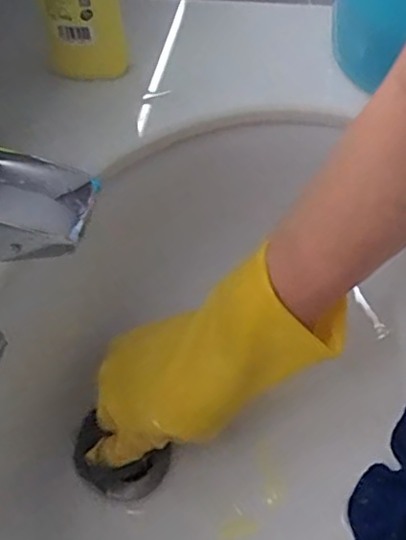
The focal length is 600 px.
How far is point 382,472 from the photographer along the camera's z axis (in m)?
0.436

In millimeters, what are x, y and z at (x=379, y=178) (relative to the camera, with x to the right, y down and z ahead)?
(109, -56, 359)

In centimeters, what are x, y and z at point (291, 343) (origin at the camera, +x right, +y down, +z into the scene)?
(6.0, 4.8, 40.6)

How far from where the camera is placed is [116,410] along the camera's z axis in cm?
44.9

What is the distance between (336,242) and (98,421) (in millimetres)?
234

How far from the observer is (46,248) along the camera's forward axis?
25.4 cm

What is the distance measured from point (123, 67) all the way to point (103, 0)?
2.51 inches

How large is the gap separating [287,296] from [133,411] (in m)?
0.137

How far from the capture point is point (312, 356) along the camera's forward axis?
1.333 ft

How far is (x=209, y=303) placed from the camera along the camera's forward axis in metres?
0.433

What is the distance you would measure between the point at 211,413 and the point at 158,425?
0.037 metres

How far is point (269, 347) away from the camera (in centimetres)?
40.9

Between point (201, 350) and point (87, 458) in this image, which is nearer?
point (201, 350)

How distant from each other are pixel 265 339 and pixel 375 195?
4.79 inches

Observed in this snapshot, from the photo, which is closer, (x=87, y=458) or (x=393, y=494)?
(x=393, y=494)

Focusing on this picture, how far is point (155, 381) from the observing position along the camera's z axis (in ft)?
1.423

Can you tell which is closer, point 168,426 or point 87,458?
point 168,426

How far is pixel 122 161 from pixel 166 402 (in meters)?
0.179

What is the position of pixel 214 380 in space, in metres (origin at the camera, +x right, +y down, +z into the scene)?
(0.008, 0.073, 0.418)

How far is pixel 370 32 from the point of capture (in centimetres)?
44.5

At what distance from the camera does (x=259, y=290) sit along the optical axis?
1.347 feet
